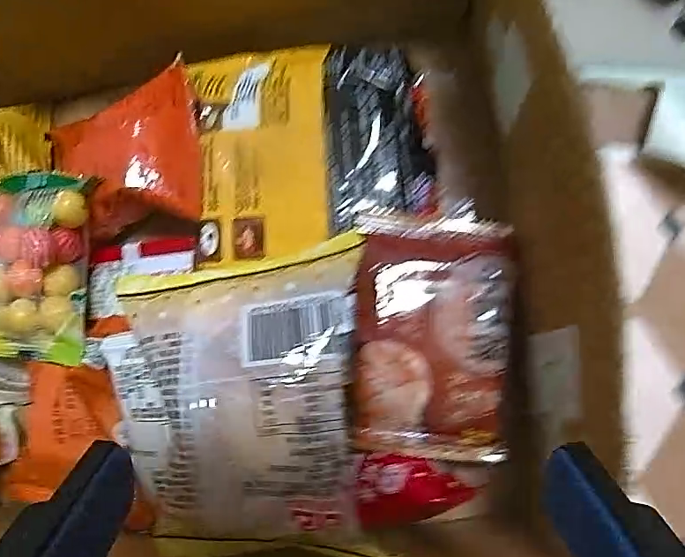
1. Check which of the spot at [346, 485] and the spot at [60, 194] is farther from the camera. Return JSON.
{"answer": "spot at [60, 194]"}
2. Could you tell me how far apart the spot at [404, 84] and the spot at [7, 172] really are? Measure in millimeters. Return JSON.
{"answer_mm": 200}
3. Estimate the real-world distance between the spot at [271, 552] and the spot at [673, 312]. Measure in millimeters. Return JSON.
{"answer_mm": 216}
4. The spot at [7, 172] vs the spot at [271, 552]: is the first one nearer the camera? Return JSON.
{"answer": false}
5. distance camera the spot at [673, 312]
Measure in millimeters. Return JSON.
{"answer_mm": 234}
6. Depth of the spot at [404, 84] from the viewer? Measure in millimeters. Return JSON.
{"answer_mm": 223}
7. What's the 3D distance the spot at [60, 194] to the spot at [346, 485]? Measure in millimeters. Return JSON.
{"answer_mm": 177}
